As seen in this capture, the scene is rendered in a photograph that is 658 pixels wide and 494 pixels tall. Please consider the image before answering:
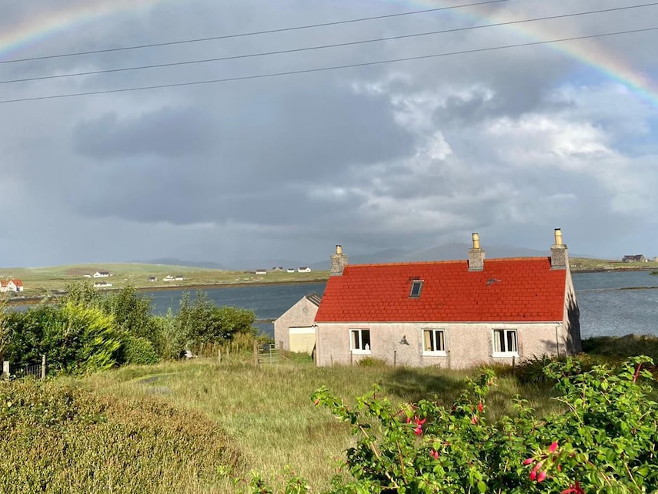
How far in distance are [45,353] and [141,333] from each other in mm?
14231

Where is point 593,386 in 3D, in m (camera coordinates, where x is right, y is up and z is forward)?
(2.64, -1.39, 5.54)

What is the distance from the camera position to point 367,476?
15.0ft

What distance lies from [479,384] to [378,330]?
90.9 ft

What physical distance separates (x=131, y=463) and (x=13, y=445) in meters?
1.85

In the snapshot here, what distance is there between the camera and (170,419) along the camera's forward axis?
1131 cm

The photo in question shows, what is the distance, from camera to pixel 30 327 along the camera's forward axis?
23.3m

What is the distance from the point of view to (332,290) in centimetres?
3591

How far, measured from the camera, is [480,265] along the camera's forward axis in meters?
33.1

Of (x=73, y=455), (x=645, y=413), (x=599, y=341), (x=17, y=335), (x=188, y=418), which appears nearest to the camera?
(x=645, y=413)

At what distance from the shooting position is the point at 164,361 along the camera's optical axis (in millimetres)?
32766

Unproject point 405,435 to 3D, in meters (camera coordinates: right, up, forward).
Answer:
(0.64, -1.58, 4.65)

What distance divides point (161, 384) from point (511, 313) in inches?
742

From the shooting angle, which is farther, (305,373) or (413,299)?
(413,299)

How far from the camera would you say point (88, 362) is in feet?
83.4

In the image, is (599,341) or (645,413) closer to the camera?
(645,413)

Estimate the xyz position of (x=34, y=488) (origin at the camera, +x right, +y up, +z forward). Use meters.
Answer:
(-4.38, -3.57, 8.05)

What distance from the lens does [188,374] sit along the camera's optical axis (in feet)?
82.4

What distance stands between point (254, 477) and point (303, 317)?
143 feet

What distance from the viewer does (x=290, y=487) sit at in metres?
4.03

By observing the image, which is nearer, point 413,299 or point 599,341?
point 413,299

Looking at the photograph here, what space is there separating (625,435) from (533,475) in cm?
136

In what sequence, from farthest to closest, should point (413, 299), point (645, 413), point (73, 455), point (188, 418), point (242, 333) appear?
point (242, 333), point (413, 299), point (188, 418), point (73, 455), point (645, 413)
